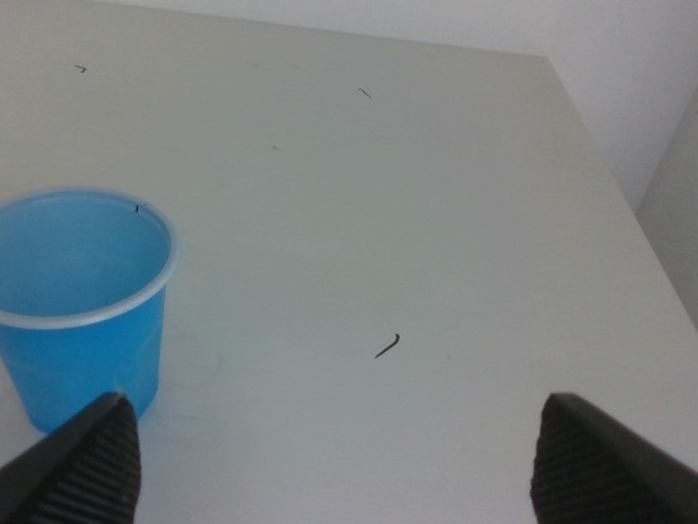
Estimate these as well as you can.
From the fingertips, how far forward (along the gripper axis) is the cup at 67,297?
about 130mm
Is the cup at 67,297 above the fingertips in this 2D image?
yes
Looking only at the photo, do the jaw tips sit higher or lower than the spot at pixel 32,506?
higher
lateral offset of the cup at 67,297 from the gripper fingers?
97mm left
